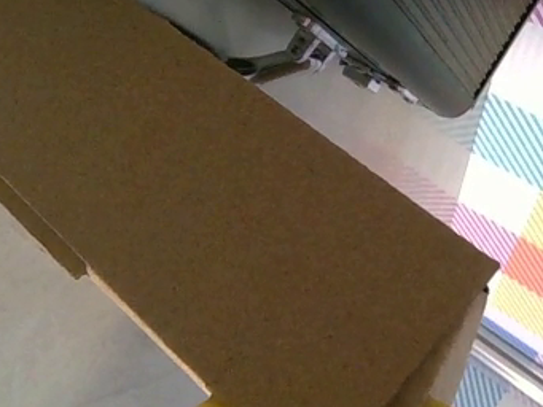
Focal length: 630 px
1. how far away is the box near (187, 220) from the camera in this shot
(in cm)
about 10.3 centimeters
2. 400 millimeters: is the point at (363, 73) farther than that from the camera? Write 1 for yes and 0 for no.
0
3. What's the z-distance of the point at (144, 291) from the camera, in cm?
about 9.9 centimeters
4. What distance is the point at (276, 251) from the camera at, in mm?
about 98 millimeters
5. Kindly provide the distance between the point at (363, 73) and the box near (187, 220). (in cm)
about 18.3 centimeters
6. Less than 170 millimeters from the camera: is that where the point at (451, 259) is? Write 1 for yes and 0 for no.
1
